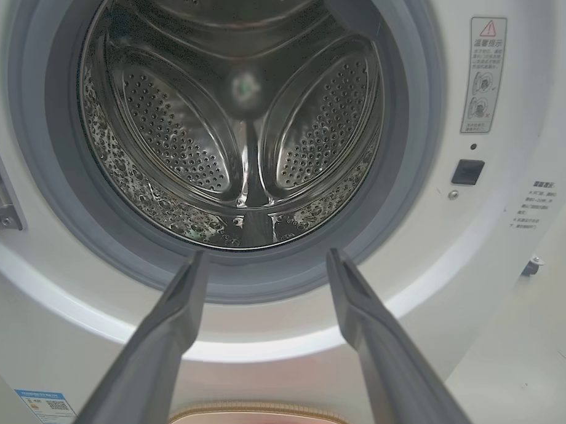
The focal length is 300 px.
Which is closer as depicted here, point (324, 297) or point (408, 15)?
point (408, 15)

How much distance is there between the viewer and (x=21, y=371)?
0.338 metres

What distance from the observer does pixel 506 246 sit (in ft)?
0.959

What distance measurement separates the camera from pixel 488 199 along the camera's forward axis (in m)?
0.274

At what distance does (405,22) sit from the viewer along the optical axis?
0.208 metres

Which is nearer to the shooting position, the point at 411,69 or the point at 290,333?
the point at 411,69

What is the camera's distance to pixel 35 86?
0.675 feet

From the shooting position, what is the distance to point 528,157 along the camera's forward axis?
25.3 centimetres

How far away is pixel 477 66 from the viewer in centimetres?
22.8

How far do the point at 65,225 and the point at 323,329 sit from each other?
294 millimetres

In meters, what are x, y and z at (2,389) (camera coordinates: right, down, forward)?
(-0.398, 0.252, 0.368)

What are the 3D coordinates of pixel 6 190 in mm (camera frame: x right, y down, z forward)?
(-240, -20, 238)

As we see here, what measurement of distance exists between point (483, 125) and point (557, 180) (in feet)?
0.285

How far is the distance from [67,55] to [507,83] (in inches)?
13.23

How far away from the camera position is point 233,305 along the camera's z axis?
32.9 centimetres

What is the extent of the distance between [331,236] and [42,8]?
0.287 metres

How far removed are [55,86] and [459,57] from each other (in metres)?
0.304

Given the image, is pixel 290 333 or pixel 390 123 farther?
pixel 290 333

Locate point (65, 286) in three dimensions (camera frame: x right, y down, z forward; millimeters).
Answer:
(-232, 80, 296)

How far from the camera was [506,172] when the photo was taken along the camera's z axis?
10.30 inches

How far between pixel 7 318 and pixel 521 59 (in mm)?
537
